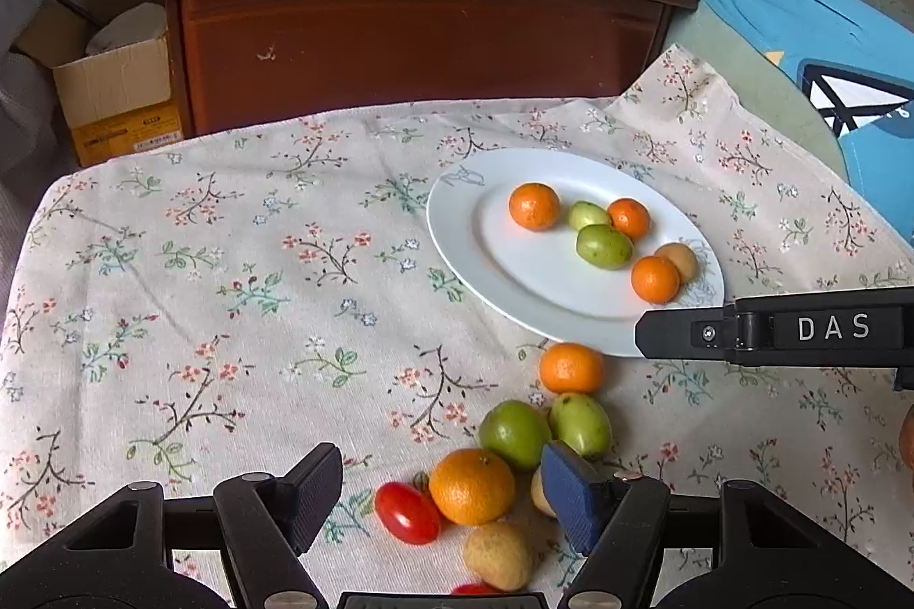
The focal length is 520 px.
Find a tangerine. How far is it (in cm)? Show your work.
Location: (471, 486)
Endpoints: (438, 508), (508, 465)
Apparent span = sqrt((508 - 438)^2 + (508 - 465)^2) = 82 px
Actual span ≈ 3.3 cm
Distance from the camera = focal length * actual span / apparent span = 520 * 3.3 / 82 = 20.9 cm
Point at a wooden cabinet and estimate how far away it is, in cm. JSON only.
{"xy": [414, 35], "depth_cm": 36.9}
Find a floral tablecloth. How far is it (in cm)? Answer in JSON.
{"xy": [220, 293], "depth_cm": 27.6}
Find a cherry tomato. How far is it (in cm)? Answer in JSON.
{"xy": [407, 513], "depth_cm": 19.5}
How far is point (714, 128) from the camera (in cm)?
41.3
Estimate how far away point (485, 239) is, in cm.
31.9
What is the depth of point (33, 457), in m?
0.186
